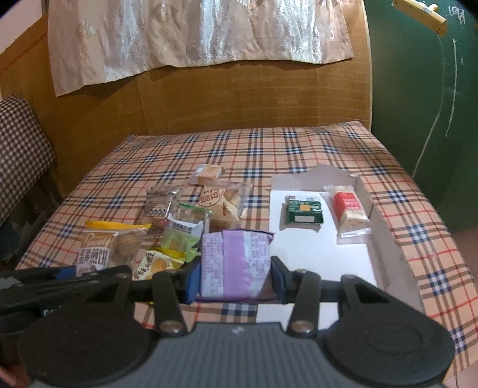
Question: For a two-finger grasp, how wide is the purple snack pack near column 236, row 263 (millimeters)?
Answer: Around 41 millimeters

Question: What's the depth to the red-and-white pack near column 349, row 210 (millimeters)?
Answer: Around 315 millimeters

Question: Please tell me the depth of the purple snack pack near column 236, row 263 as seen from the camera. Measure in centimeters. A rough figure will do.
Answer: Around 13 centimeters

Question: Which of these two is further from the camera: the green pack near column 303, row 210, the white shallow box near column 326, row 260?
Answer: The green pack

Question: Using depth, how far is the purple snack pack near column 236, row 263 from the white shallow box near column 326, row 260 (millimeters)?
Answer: Around 204 millimeters

